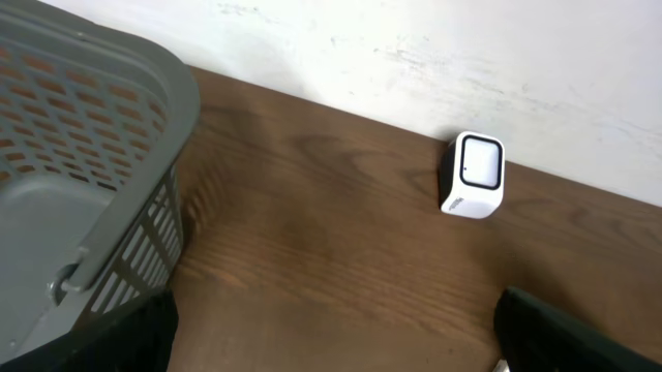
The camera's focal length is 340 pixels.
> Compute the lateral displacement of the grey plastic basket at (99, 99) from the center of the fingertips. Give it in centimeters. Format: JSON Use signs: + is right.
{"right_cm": -22.8}
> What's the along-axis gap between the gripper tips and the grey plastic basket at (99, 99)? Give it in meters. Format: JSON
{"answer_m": 0.257}
